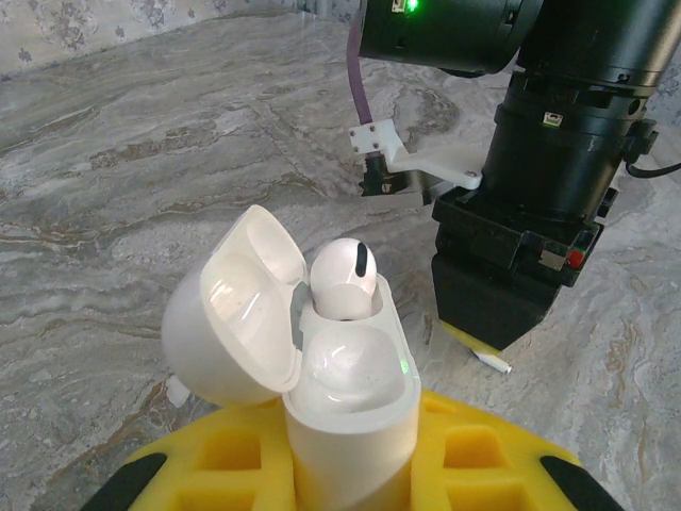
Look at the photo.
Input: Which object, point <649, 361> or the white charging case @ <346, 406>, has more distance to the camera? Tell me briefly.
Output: It would be point <649, 361>.
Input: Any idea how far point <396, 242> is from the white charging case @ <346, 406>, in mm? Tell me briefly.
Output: Just about 268 mm.
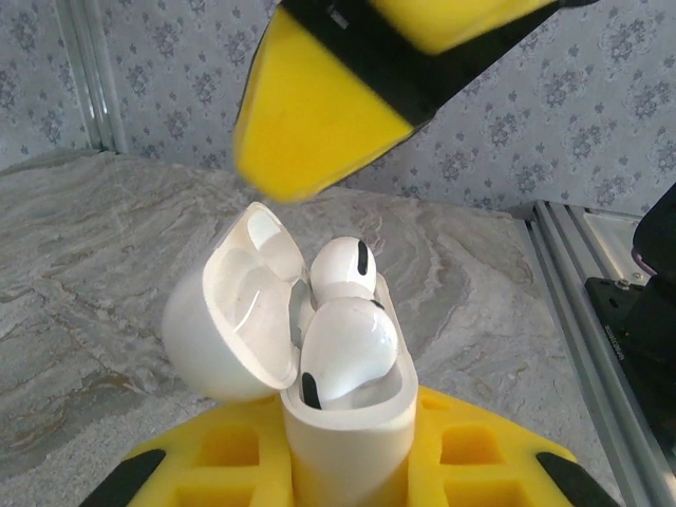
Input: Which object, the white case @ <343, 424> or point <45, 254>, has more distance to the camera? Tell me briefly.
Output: It would be point <45, 254>.
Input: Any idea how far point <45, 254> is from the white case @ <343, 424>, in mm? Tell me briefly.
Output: Just about 464 mm.
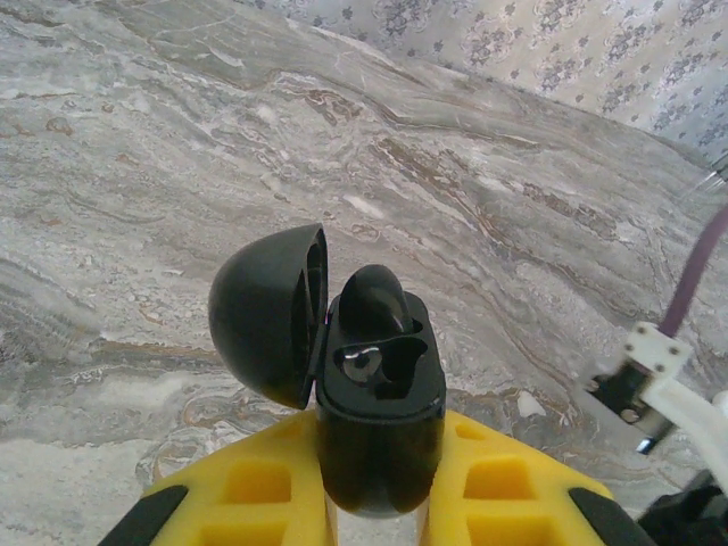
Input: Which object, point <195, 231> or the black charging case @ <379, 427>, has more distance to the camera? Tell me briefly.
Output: It would be point <195, 231>.
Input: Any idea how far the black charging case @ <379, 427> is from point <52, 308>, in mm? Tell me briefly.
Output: Just about 209 mm.
